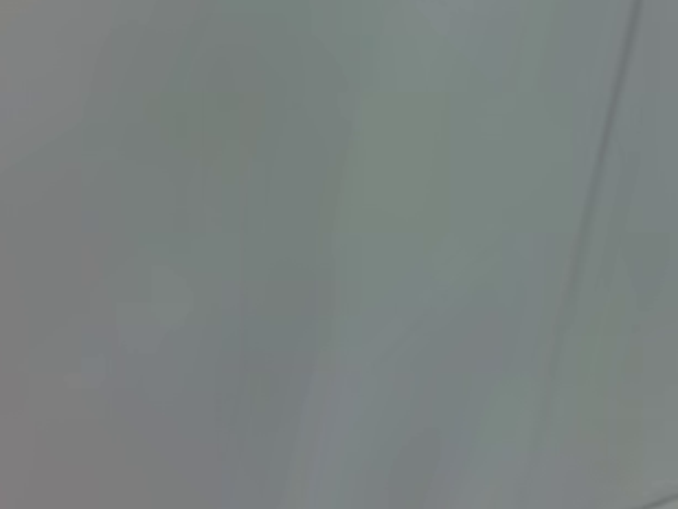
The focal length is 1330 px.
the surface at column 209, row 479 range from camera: 19.0 in
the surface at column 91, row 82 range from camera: 15.2 in
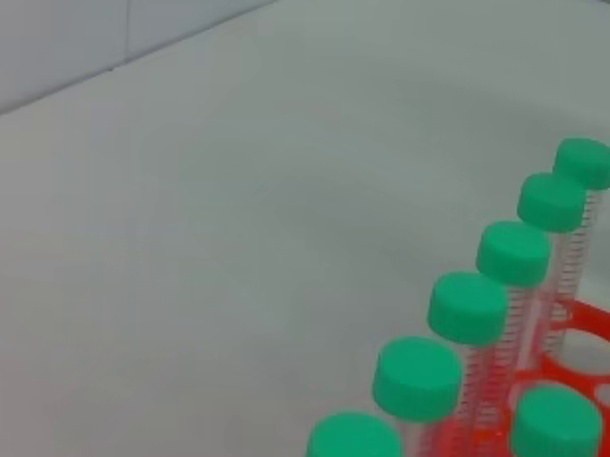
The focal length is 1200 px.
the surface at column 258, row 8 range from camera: 31.7 in
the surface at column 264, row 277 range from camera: 20.8 in
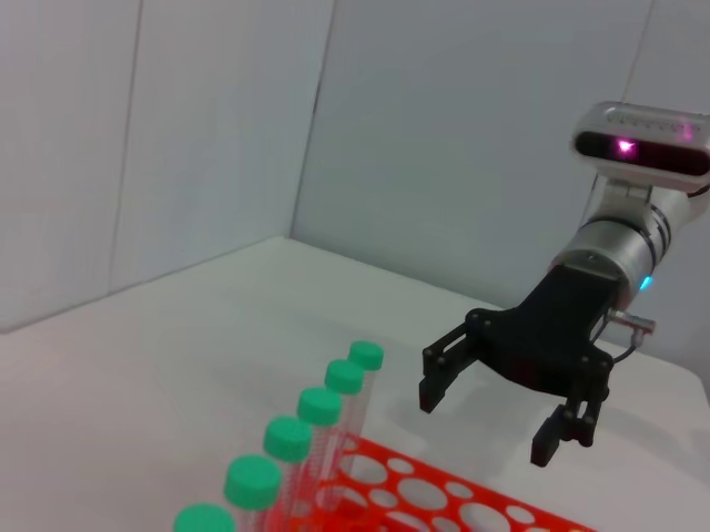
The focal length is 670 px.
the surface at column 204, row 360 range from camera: 23.0 in
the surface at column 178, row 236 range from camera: 29.3 in
